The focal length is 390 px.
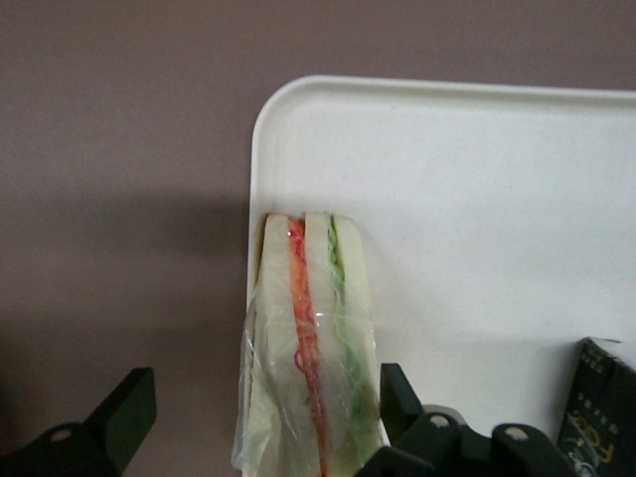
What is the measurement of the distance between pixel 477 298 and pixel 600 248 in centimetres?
7.0

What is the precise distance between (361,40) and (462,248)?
12.3 centimetres

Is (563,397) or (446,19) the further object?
(563,397)

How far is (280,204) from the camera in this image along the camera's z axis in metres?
0.211

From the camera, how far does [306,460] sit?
141mm

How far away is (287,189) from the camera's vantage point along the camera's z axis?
8.28 inches

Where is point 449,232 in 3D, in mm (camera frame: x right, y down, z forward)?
(70, -6, 209)

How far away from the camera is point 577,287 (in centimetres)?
20.9

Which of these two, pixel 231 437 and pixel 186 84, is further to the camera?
pixel 231 437

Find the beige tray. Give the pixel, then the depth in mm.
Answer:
(477, 199), 206 mm

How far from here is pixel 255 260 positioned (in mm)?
212

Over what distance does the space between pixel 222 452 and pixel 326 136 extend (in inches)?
7.84

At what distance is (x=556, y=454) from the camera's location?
0.092 metres

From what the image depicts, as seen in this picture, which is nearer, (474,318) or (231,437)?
(474,318)

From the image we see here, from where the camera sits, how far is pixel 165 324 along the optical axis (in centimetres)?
22.7

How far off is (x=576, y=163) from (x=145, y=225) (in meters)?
0.237

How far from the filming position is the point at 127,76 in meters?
0.210

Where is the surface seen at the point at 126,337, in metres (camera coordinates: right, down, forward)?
(-0.116, 0.056, 0.230)

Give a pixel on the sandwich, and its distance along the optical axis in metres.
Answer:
(309,339), 0.155 metres
